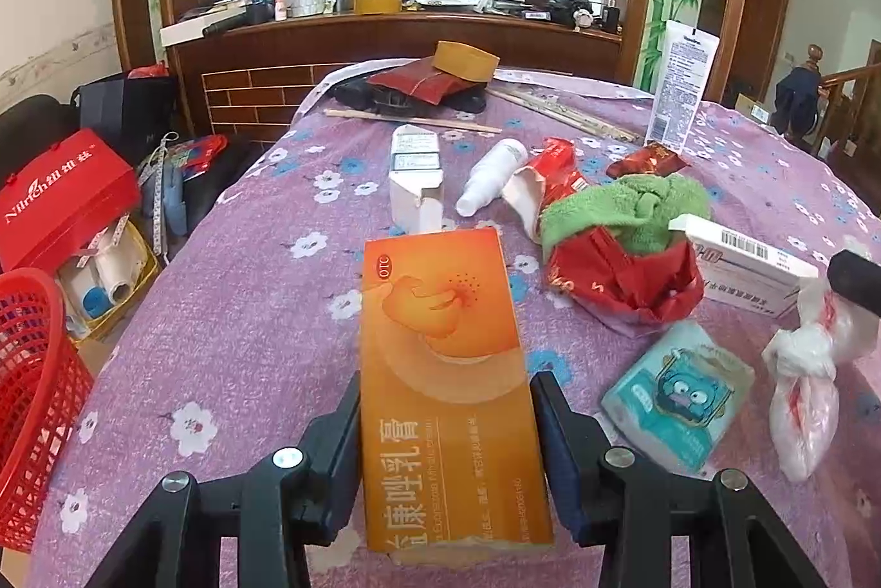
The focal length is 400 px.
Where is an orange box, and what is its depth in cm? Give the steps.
Location: (451, 385)
Opposite edges: (360, 400), (528, 385)
Apparent span = √((528 − 360)² + (400 − 385)²) = 169 px
True span ≈ 4.5 cm
Distance from the camera = focal length × true span ÷ apparent span = 400 × 4.5 ÷ 169 = 10.7 cm
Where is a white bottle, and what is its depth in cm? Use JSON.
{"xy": [493, 176], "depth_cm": 27.7}
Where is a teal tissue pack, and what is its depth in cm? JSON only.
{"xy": [679, 395], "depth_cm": 15.1}
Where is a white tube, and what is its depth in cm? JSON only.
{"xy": [683, 85], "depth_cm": 32.4}
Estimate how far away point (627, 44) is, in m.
0.716
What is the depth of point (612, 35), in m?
0.698
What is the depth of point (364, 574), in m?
0.110
